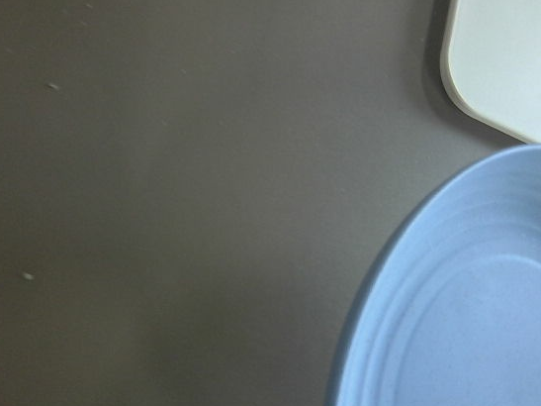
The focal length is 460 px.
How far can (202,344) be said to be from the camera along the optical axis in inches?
8.76

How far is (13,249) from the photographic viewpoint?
198 millimetres

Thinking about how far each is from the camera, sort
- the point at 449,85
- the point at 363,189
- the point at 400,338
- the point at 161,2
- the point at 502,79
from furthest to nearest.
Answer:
the point at 502,79
the point at 449,85
the point at 363,189
the point at 161,2
the point at 400,338

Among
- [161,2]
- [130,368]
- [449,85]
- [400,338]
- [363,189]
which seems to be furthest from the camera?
[449,85]

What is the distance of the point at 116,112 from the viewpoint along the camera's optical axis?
22.1cm

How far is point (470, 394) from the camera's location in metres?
0.181

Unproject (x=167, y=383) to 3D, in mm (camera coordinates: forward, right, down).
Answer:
(214, -48, 84)

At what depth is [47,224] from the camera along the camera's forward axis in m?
0.204

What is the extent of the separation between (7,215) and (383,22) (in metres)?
0.234

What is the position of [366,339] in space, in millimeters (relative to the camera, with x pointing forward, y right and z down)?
(159, 34, 48)

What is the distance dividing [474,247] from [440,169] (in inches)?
4.61

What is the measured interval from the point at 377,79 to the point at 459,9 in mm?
92

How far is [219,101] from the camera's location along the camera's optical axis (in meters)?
0.241

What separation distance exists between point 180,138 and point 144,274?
0.225ft

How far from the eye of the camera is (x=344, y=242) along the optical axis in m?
0.258

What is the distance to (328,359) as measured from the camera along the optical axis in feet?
0.809

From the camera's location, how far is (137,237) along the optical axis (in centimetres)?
21.7

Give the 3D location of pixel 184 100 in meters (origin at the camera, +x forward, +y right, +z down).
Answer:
(0.234, -0.043, -0.051)

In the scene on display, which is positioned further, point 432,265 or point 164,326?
point 164,326

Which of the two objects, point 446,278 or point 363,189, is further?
point 363,189

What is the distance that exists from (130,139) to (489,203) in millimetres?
162

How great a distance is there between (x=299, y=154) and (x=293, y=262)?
5.9cm

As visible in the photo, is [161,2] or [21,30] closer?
[21,30]
